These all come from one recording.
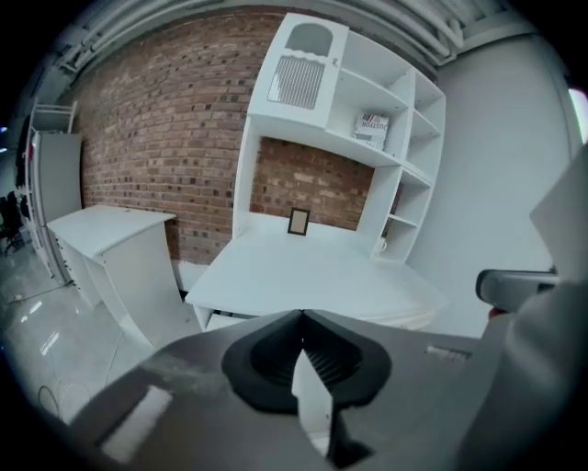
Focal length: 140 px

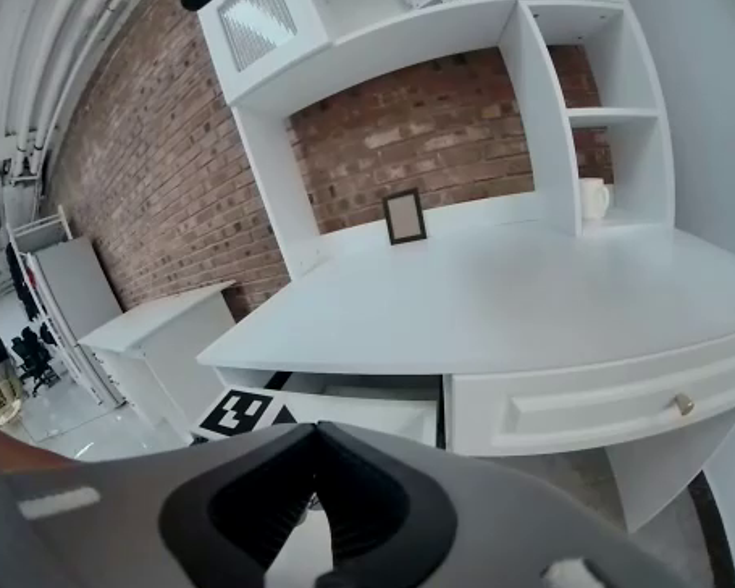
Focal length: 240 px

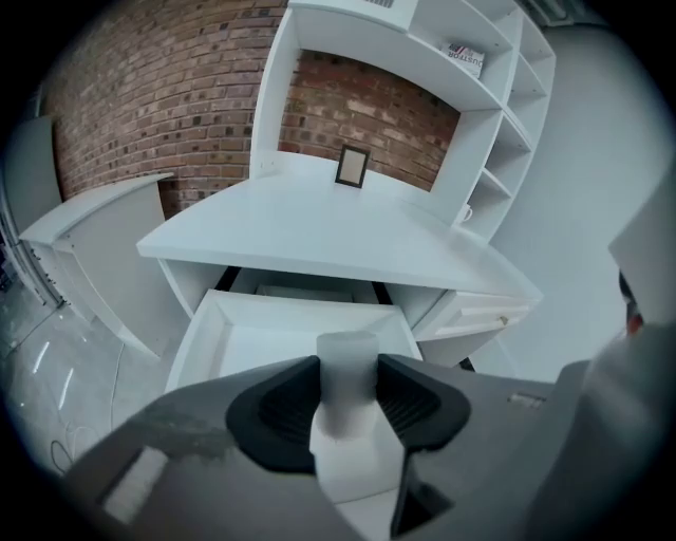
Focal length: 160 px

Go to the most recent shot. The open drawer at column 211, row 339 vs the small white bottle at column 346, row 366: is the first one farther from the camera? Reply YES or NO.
YES.
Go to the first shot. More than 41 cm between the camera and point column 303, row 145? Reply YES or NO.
YES.
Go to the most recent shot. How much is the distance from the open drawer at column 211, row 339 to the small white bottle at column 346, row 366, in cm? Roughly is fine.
22 cm.
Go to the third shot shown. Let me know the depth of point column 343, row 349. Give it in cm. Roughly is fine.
8 cm.
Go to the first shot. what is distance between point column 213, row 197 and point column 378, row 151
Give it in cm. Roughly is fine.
94 cm.
